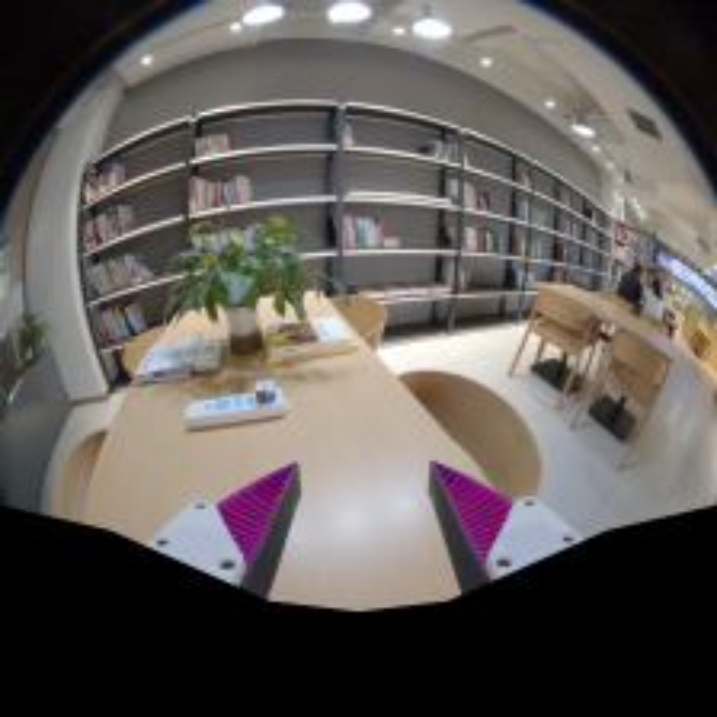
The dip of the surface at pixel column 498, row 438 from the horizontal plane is 69°.
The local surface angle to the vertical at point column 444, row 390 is 23°.
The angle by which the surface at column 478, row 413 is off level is 67°.
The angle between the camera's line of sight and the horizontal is 30°.
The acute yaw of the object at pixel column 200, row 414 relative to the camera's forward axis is 72°.
